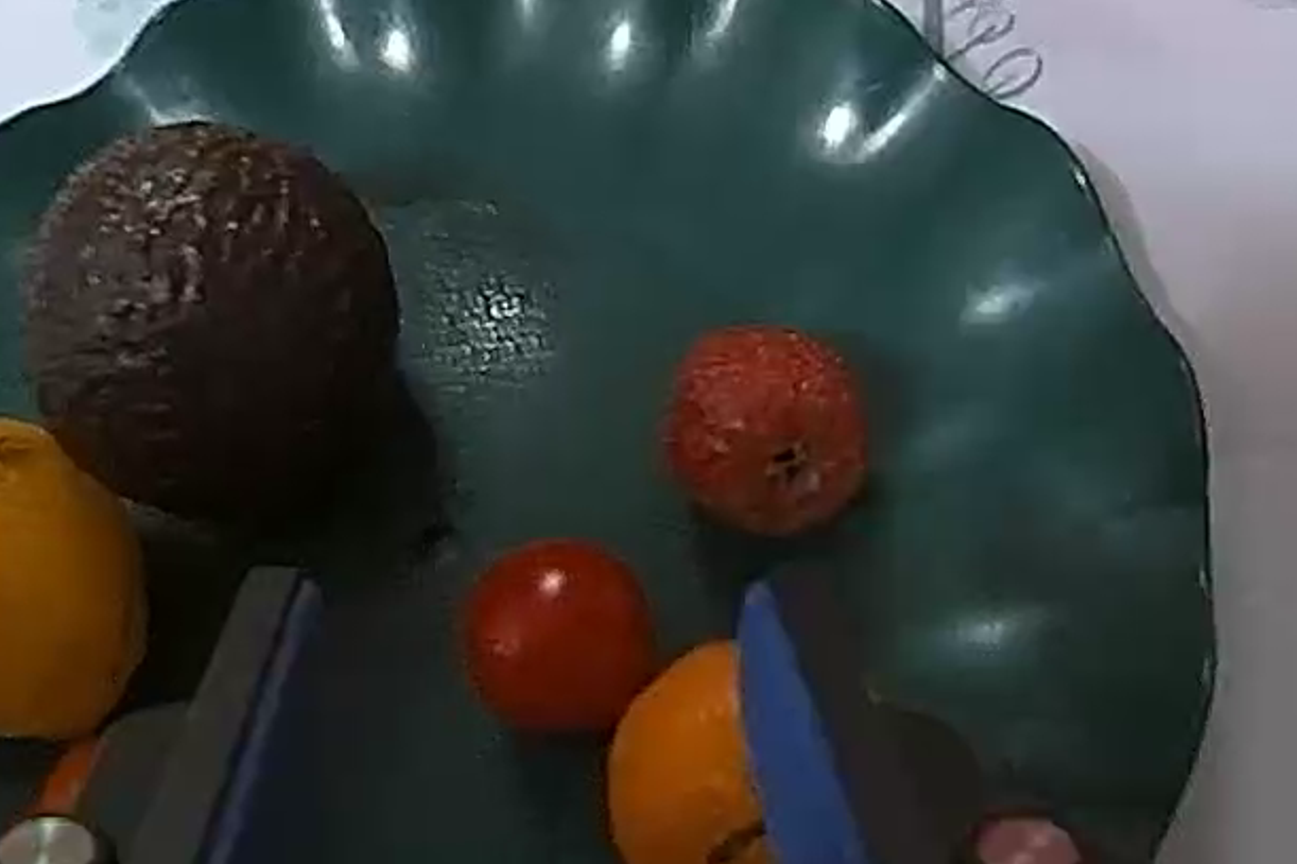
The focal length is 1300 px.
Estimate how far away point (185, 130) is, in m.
0.193
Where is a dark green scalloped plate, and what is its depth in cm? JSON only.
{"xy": [973, 166], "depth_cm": 20.9}
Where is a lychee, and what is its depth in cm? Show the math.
Location: (765, 432)
Endpoints: (766, 325), (766, 538)
Apparent span = 538 - 325 = 213 px
Real span: about 3.1 cm
Distance = focal length * real span / apparent span = 1300 * 3.1 / 213 = 18.9 cm
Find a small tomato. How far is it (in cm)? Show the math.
Location: (559, 633)
Endpoints: (461, 637), (654, 637)
Apparent span = 654 - 461 = 193 px
Real span: about 2.7 cm
Distance = focal length * real span / apparent span = 1300 * 2.7 / 193 = 18.2 cm
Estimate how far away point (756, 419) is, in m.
0.182
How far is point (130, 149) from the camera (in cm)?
19.1
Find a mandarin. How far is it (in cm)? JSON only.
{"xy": [676, 814], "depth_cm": 15.2}
